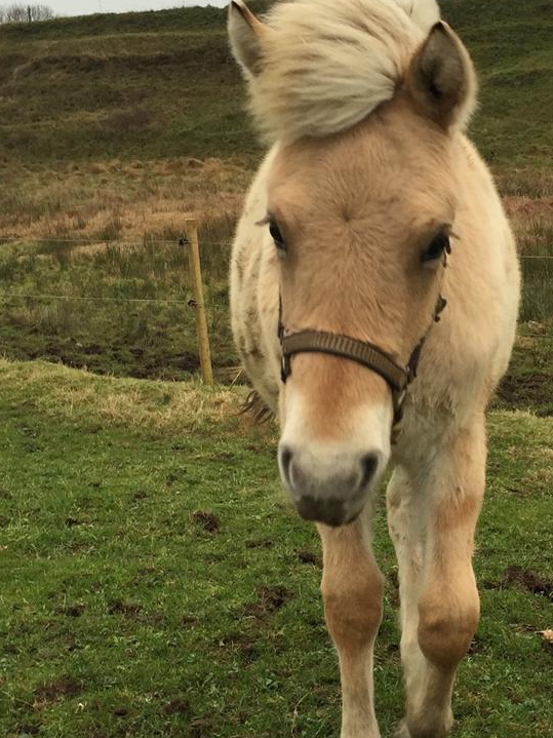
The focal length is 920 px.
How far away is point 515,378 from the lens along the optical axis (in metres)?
10.2

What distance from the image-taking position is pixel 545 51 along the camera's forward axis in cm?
5300

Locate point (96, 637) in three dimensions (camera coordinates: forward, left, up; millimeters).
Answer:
(4849, 921, -1398)

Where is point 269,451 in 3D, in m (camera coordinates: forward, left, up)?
(7.98, 0.05, -0.71)

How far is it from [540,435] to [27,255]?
14899 millimetres

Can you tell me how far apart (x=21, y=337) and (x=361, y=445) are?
11816 mm

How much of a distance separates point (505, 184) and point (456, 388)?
2685 centimetres

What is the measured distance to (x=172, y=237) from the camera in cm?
2039

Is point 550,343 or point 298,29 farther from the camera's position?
point 550,343

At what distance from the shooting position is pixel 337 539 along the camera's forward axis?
322 cm

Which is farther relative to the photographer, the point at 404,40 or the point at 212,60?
the point at 212,60

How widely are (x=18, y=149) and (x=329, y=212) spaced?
49.4 m

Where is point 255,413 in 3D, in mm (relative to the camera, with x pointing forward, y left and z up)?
(5578, 114, -269)

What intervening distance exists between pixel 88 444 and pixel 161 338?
4.77m

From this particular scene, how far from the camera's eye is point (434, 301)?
2648 millimetres

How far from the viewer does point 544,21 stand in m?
56.5

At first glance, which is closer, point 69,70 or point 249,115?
point 249,115

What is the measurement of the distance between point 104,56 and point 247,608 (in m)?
58.1

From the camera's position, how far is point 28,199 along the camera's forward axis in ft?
108

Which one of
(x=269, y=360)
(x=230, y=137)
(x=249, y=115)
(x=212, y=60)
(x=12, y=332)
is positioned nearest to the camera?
(x=249, y=115)

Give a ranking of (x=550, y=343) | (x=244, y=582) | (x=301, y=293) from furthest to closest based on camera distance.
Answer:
(x=550, y=343) → (x=244, y=582) → (x=301, y=293)

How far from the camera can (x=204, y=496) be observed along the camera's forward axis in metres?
6.90

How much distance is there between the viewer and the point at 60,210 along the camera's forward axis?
93.0ft
